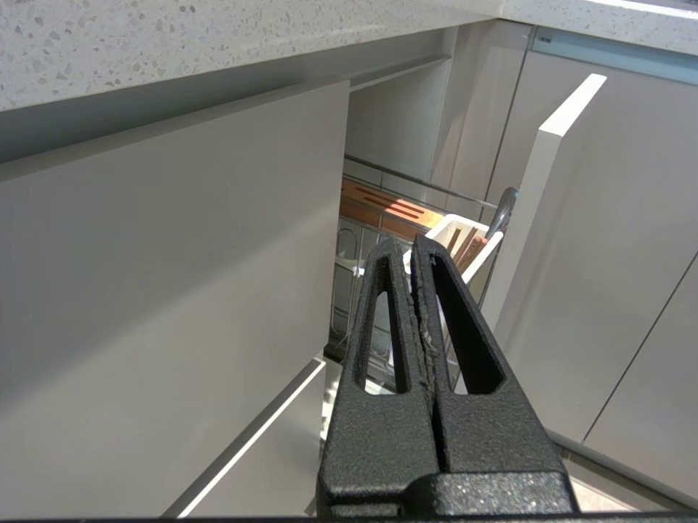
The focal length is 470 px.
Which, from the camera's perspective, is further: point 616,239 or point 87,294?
point 616,239

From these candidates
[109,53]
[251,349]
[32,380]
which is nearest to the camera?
[109,53]

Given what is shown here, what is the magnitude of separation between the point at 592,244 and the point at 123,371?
672 millimetres

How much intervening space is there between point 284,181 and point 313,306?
0.182 meters

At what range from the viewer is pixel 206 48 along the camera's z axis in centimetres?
24.7

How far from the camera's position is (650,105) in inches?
23.79

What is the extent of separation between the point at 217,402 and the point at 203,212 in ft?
0.628

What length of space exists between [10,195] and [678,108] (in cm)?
69.8

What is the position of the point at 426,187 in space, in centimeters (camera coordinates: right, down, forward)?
(12.3, -11.9, 76.5)

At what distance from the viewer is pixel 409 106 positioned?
2.358ft

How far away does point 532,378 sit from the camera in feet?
2.973

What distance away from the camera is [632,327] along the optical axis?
0.756 meters

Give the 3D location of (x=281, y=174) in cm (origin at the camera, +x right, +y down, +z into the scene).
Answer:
(-5.6, -7.1, 39.4)

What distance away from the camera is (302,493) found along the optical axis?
2.439 ft

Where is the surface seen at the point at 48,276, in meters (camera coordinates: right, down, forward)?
(-0.153, 0.008, 0.248)

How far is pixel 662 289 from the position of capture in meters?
0.702

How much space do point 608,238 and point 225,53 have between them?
648mm

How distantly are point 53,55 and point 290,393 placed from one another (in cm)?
44.5

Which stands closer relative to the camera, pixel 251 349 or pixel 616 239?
pixel 251 349

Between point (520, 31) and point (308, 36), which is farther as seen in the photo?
point (520, 31)

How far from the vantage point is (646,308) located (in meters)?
0.729

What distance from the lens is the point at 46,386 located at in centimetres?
27.2

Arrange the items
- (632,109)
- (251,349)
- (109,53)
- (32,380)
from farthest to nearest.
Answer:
(632,109) → (251,349) → (32,380) → (109,53)
